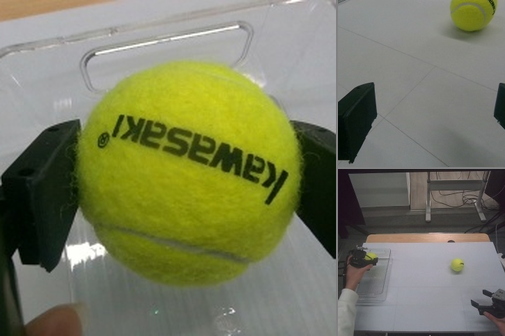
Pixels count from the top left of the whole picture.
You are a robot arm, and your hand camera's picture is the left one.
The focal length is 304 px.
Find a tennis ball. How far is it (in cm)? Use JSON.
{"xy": [187, 171], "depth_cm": 7.6}
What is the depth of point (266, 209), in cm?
8.2
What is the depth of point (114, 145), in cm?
8.2
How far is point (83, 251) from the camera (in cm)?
15.6
